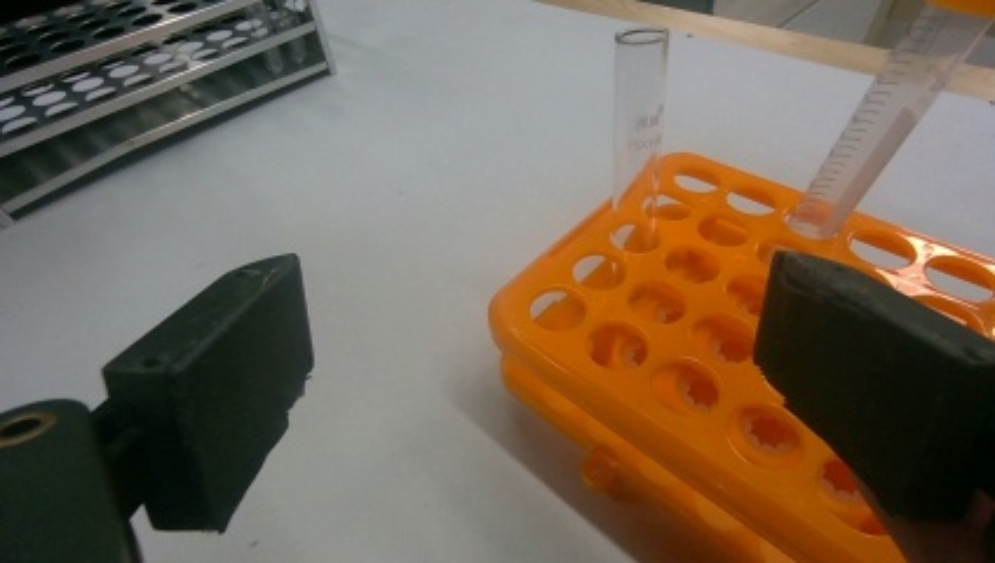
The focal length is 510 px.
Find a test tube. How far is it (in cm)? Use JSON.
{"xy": [641, 43], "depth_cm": 14.2}
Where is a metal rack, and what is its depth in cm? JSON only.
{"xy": [125, 69], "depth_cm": 33.7}
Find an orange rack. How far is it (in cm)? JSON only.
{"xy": [623, 320], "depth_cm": 15.8}
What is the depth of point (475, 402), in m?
0.198
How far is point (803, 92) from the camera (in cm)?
33.8
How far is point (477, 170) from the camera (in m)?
0.307
